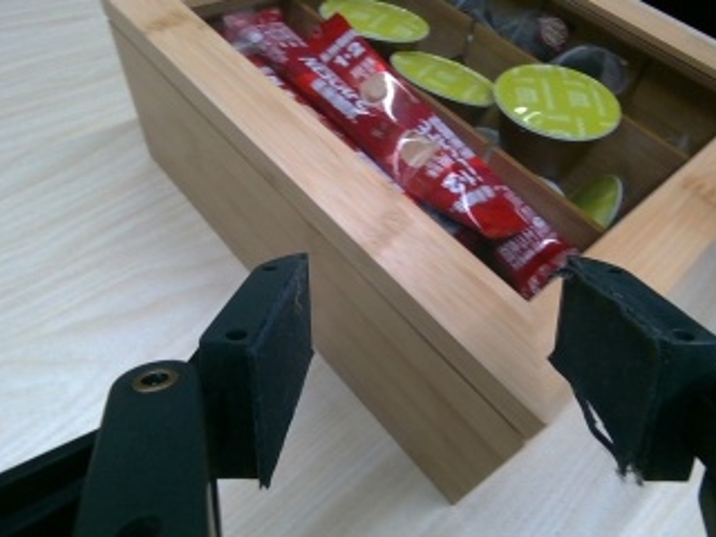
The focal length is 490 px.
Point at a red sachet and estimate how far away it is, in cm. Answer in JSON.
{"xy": [466, 193], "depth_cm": 16.8}
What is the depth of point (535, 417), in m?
0.112
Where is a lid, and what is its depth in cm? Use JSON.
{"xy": [551, 99], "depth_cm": 20.1}
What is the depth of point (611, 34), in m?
0.256
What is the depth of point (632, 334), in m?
0.073
